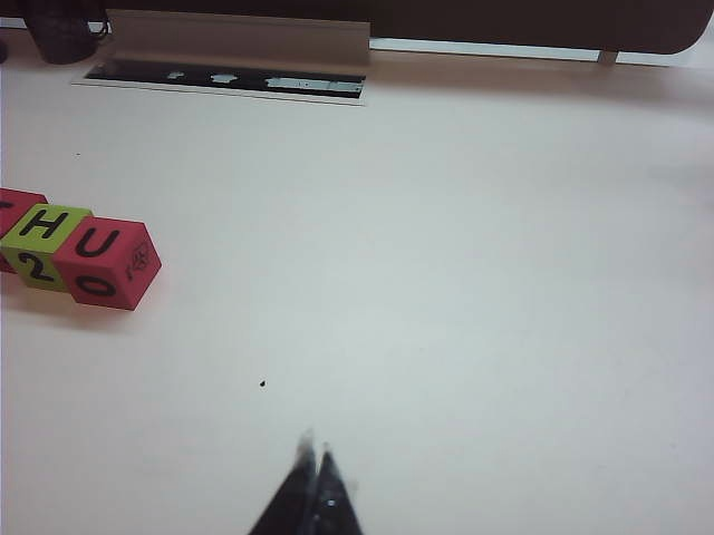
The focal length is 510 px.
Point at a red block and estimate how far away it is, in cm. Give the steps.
Location: (107, 262)
Opposite edges: (101, 304), (111, 219)
Span in pixels = sqrt((111 - 101)**2 + (304 - 219)**2) = 86 px
True span ~ 6.8 cm
Distance = focal length * true span / span in pixels = 510 * 6.8 / 86 = 40.3 cm
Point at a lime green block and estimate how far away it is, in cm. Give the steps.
Location: (42, 229)
Opposite edges: (27, 284), (54, 205)
Span in pixels = sqrt((54 - 27)**2 + (284 - 205)**2) = 83 px
True span ~ 6.9 cm
Distance = focal length * true span / span in pixels = 510 * 6.9 / 83 = 42.4 cm
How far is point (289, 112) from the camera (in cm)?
62.0
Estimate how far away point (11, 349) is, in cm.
38.2
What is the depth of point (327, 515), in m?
0.079
